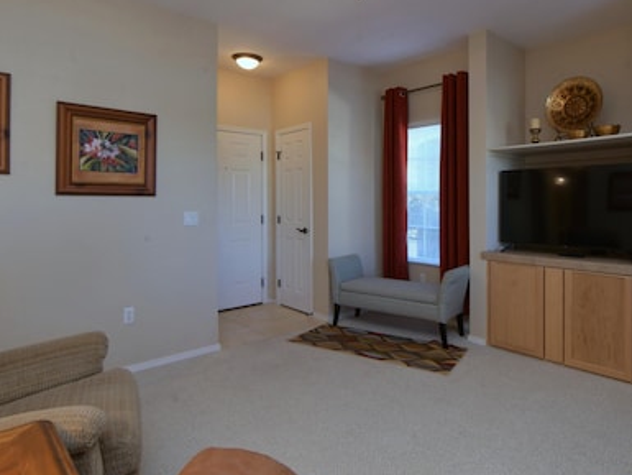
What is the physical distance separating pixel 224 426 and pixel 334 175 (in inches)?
106

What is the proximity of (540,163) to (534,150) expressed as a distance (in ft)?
0.98

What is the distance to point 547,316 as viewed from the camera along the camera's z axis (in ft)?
10.5

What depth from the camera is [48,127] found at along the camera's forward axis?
2.89 metres

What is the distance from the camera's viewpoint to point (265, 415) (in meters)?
2.59

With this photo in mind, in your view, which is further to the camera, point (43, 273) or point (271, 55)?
point (271, 55)

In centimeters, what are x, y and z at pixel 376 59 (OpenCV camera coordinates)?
(65, -186, 436)

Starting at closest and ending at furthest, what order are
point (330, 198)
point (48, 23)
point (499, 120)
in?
point (48, 23), point (499, 120), point (330, 198)

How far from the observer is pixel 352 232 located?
4.67 metres

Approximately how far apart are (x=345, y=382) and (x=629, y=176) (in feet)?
8.03

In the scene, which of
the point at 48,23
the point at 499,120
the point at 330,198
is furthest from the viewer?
the point at 330,198

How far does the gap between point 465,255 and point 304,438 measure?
7.68 ft

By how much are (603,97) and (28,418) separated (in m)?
4.10

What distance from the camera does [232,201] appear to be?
501cm

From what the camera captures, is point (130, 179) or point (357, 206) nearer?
point (130, 179)

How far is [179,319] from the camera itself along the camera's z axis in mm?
3516

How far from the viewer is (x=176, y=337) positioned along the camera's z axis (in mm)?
3509

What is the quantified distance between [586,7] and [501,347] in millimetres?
2708

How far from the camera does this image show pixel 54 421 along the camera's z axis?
4.34 feet

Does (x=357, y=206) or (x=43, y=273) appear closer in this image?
(x=43, y=273)

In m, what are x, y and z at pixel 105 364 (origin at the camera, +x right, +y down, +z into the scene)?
(-1.43, 0.86, 3.23)

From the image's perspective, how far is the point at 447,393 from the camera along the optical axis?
2.77 meters

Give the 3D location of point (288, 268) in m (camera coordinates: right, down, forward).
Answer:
(-0.29, 0.34, 5.09)
